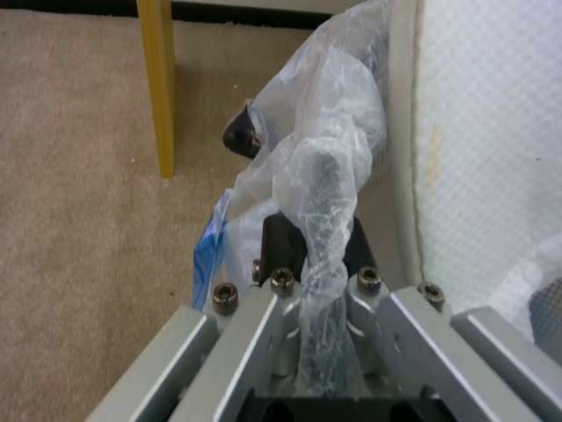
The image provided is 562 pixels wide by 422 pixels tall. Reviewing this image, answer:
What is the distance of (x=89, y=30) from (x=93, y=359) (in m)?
0.861

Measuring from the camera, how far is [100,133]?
0.639 m

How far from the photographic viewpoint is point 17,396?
34.5 cm

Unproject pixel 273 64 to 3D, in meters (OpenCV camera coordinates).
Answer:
(-0.023, -0.357, 0.939)

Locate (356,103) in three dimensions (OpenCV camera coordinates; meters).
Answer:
(0.033, -0.035, 0.126)

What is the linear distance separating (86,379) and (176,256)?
0.175m

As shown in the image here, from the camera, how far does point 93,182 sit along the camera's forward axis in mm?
555

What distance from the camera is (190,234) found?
0.513 meters

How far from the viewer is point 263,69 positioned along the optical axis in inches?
35.77

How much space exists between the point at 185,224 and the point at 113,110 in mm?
347

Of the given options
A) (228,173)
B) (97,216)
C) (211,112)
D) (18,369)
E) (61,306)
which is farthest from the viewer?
(211,112)

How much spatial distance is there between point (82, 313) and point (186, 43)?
0.741 m

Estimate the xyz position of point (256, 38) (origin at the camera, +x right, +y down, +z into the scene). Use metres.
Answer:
(-0.088, -0.462, 1.036)

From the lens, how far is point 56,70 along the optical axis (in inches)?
29.77

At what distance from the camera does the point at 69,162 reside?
57.8 centimetres

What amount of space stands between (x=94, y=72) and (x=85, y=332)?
1.979 ft

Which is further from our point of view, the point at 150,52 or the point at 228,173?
the point at 228,173

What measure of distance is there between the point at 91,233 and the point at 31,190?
0.152 m

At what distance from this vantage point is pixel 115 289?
437 millimetres

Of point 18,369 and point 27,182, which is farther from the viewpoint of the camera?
point 27,182

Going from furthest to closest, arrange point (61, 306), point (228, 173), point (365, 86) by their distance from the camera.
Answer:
point (228, 173), point (61, 306), point (365, 86)

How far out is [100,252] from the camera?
0.470m

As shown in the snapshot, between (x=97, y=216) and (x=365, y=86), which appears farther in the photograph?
(x=97, y=216)
